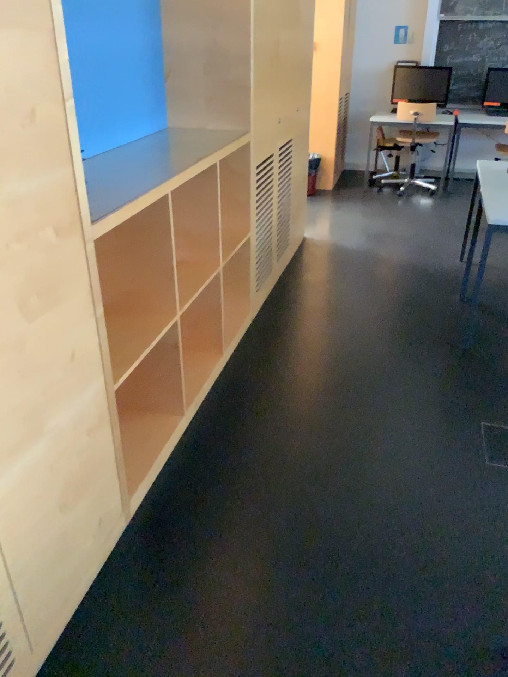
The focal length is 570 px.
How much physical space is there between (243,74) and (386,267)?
186 cm

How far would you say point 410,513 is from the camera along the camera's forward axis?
2023 mm

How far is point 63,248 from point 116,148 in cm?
122

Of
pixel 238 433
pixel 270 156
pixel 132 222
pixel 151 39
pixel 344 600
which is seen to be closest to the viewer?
pixel 344 600

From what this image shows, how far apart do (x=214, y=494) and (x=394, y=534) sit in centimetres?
66

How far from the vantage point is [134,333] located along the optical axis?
2.11 metres

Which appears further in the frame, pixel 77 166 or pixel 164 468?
pixel 164 468

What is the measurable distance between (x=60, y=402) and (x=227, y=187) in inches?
72.4

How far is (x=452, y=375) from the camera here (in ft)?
9.32

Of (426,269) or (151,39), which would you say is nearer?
(151,39)

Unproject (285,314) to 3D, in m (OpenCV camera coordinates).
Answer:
(0.20, -0.10, 3.45)

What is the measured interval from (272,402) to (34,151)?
168 centimetres

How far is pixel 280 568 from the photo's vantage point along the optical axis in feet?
5.95

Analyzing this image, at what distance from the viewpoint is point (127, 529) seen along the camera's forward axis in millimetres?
1946

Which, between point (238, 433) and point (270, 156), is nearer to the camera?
point (238, 433)

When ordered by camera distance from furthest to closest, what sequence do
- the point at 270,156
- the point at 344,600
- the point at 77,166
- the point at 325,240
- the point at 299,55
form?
1. the point at 325,240
2. the point at 299,55
3. the point at 270,156
4. the point at 344,600
5. the point at 77,166

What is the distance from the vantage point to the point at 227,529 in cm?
196

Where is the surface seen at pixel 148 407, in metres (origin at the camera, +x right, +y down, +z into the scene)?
(-0.45, 0.33, 2.43)

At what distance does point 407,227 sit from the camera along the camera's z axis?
4961 mm

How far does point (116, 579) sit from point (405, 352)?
1.91 metres

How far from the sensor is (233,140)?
9.53 feet

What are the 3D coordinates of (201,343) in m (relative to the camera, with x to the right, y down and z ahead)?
(-0.26, 0.06, 2.80)

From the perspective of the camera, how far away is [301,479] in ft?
7.17
